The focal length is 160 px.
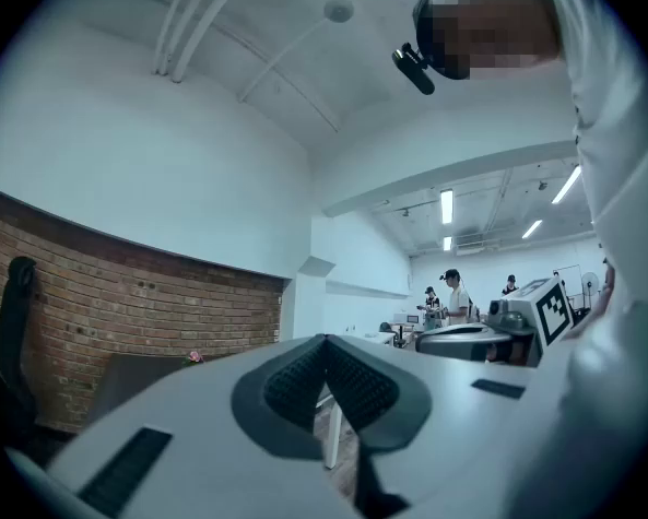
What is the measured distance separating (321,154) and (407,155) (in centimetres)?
110.4

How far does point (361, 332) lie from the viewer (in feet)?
8.872

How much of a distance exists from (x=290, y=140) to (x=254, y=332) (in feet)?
7.054

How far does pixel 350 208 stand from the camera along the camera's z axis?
1.627 meters

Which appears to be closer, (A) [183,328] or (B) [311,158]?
(A) [183,328]

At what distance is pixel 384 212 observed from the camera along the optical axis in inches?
129.38

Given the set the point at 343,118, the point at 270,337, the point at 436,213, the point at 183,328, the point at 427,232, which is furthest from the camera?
the point at 427,232

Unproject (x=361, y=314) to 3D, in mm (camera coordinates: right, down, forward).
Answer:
(646, 956, 2774)

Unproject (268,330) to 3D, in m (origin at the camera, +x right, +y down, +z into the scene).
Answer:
(-0.502, 0.647, 1.391)

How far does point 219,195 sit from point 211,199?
74 mm

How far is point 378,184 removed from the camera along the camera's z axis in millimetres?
1298

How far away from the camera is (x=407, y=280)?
5048 mm

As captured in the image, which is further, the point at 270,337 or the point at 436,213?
the point at 436,213

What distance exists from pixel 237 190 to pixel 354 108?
174.6 cm

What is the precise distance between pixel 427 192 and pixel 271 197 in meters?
2.763

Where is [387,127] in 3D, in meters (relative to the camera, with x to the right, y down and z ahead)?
(0.650, -1.340, 1.339)

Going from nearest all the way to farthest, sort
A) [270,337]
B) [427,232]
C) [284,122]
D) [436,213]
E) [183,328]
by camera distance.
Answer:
[183,328] < [270,337] < [284,122] < [436,213] < [427,232]

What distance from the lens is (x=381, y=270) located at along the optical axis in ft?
11.062

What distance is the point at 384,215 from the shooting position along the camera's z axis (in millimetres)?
3448

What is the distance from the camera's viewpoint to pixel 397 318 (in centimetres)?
387.9

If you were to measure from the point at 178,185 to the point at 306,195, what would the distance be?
1299mm

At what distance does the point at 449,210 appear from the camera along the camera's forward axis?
2.633m

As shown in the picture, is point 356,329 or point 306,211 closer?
point 306,211
